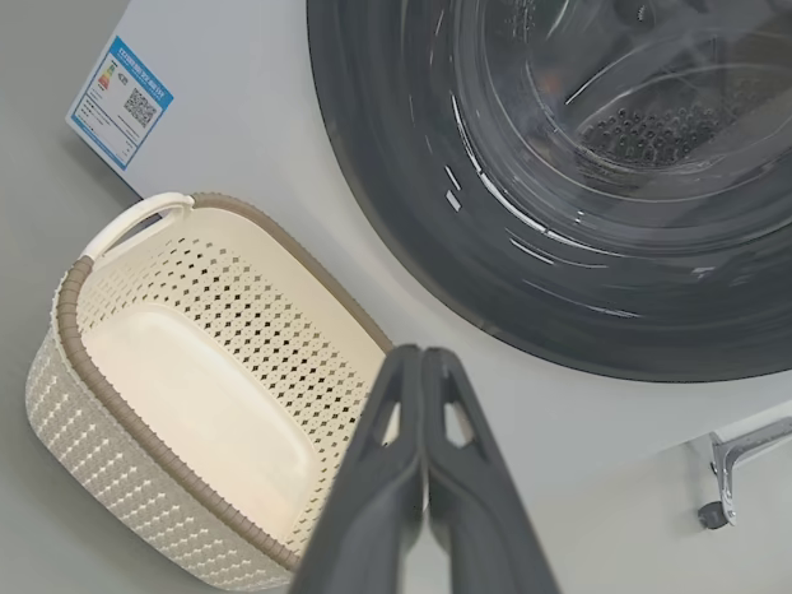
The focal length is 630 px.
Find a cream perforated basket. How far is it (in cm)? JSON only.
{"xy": [212, 352], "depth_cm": 52.2}
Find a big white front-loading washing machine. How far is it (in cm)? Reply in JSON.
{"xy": [652, 72], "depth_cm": 37.3}
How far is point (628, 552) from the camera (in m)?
0.835
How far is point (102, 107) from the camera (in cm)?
49.7
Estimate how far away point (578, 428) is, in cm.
52.2
